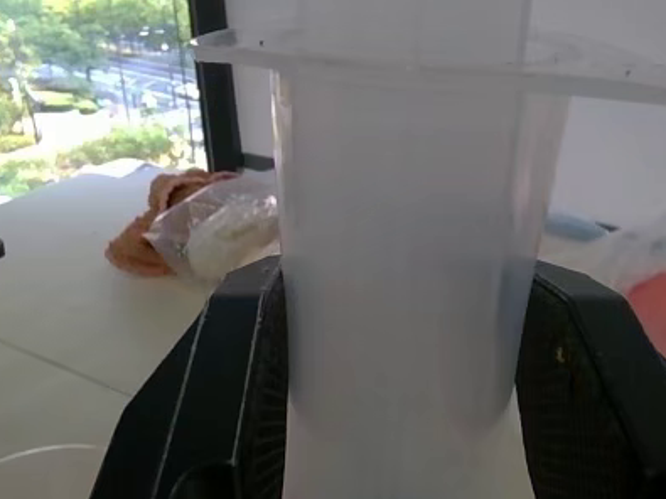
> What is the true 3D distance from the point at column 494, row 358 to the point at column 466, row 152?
0.03 m.
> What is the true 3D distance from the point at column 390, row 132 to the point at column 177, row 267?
0.50 m.
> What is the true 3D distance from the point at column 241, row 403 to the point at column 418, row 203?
0.03 m.
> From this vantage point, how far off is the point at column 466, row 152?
0.07 m.
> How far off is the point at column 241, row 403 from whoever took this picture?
0.06 m.
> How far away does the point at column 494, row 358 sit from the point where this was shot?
0.08 m.
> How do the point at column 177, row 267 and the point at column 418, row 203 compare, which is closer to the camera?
The point at column 418, row 203.
